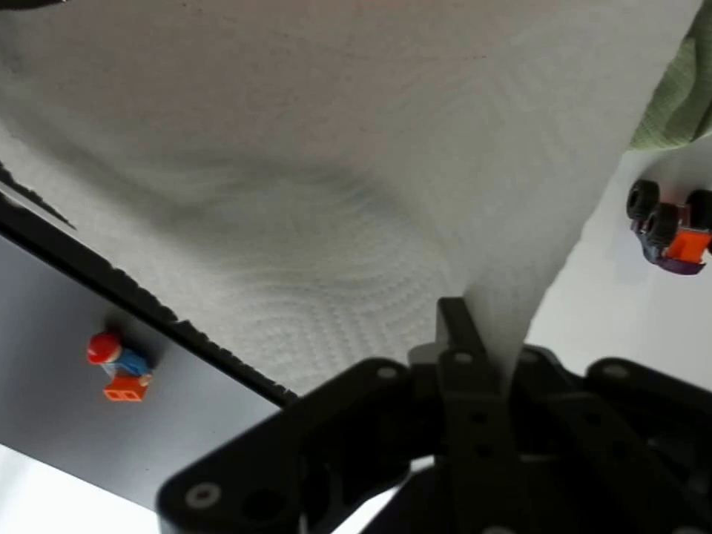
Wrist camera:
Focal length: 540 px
**Along the viewing direction, how far away is the toy truck near [686, 225]?**
33.6 centimetres

**From where this photo was taken, how far away is the spot at [310, 377]?**
18.5 centimetres

**I'd like the distance from the camera to the spot at [615, 324].**
47.6 centimetres

